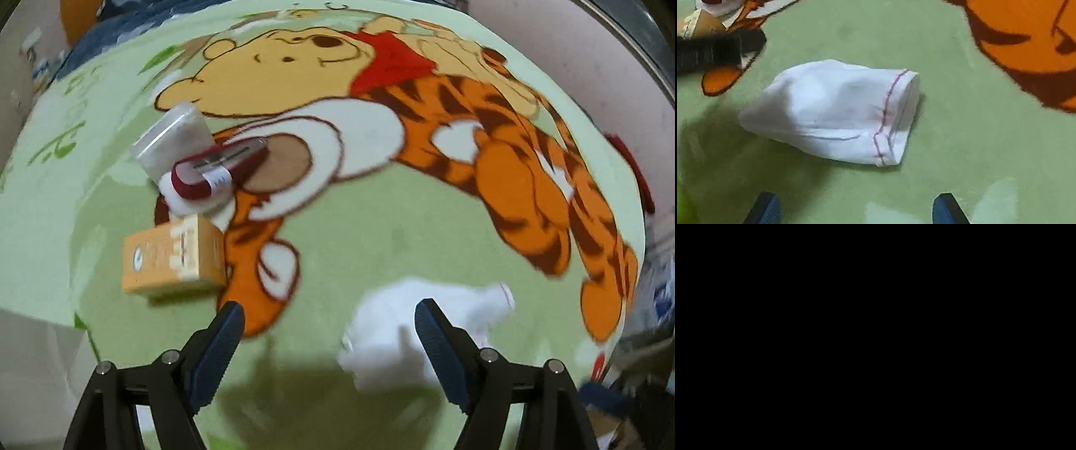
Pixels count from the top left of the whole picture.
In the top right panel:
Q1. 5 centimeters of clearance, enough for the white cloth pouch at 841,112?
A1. No

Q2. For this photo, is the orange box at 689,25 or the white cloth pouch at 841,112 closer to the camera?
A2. I'd say the white cloth pouch.

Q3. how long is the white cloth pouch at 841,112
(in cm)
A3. 12.0 centimeters, roughly.

